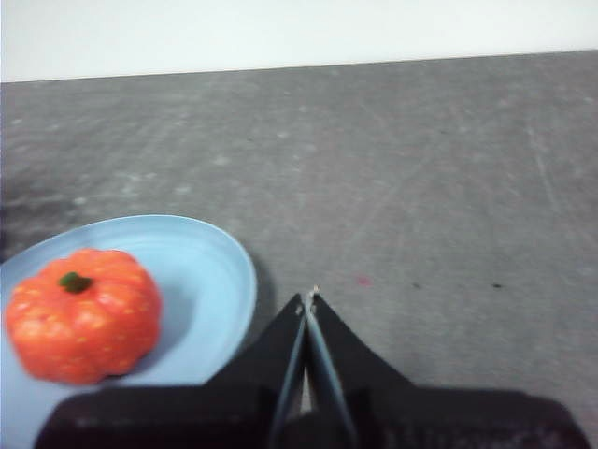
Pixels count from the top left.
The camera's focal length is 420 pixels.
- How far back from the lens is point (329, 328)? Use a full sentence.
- Seen from the camera, point (329, 328) lies at a depth of 10.3 cm.
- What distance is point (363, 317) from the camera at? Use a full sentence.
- As far as I can tell, point (363, 317) is 27.3 cm from the camera.
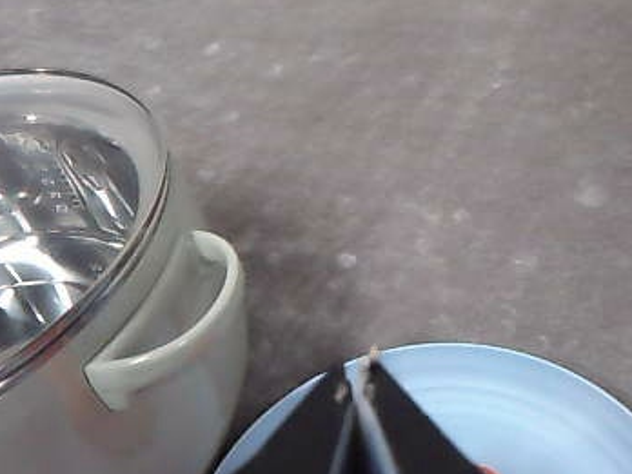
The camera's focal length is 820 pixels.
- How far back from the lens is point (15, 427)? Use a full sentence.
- Seen from the camera, point (15, 427) lies at a depth of 27.5 cm.
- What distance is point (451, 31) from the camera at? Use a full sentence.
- As far as I can tell, point (451, 31) is 64.1 cm from the camera.
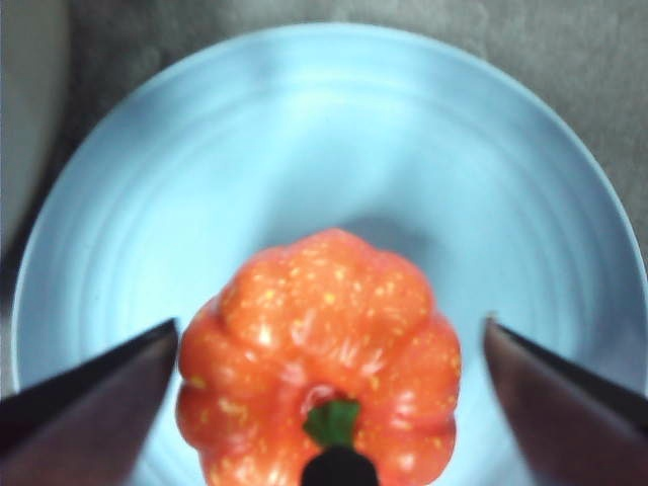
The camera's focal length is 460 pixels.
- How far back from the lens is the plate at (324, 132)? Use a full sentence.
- Seen from the camera, the plate at (324, 132) lies at a depth of 17.2 cm.
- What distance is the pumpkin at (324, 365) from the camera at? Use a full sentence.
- As far as I can tell, the pumpkin at (324, 365) is 11.2 cm from the camera.
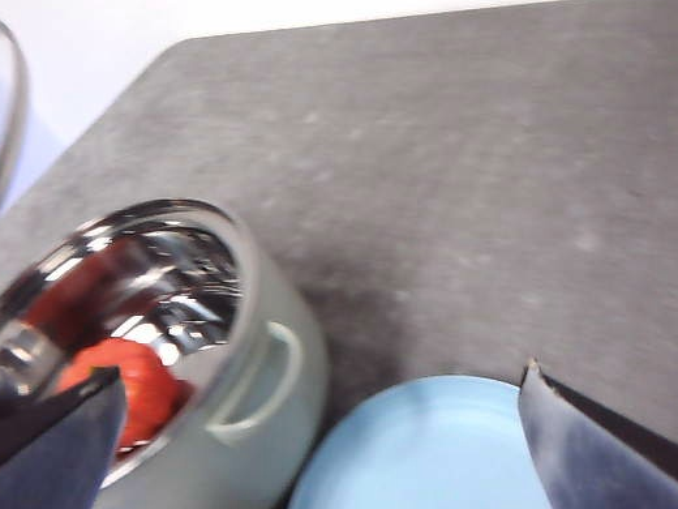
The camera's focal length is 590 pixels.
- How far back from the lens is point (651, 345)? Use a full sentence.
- Seen from the camera, point (651, 345) lies at a depth of 37.8 cm.
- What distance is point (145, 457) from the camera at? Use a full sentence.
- As far as I can tell, point (145, 457) is 30.2 cm from the camera.
